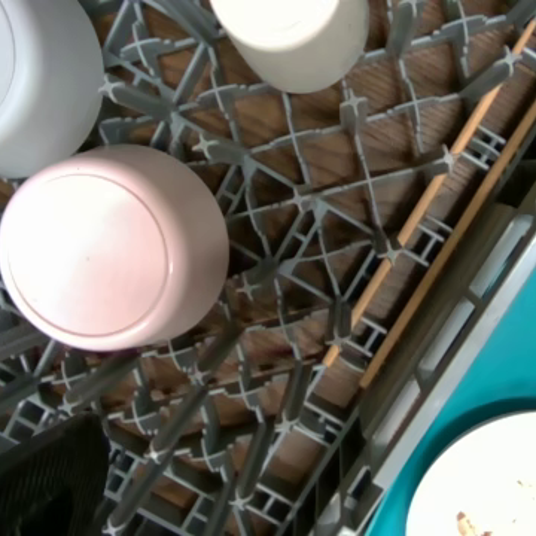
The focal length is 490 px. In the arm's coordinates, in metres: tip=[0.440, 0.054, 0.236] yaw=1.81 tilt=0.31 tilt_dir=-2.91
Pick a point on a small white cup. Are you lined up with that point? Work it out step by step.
Small white cup: at (298, 37)
Spot straight below the gripper: (338, 271)
Error right in the image ≈ -0.017 m
Error up in the image ≈ 0.114 m
Image right, in the arm's axes = (cos(yaw), sin(yaw)) = (cos(1.81), sin(1.81)) = (-0.237, 0.972)
Image up, in the arm's axes = (-sin(yaw), cos(yaw)) = (-0.972, -0.237)
Move = error right × image right + error up × image up = -0.017 × (-0.237, 0.972) + 0.114 × (-0.972, -0.237) = (-0.107, -0.044) m
Target = tip + move = (0.440, 0.054) + (-0.107, -0.044) = (0.333, 0.010) m
Length of the move = √((-0.107)² + (-0.044)²) = 0.116 m
Lined up (within 0.02 m)? 0.116 ≥ 0.02, so no
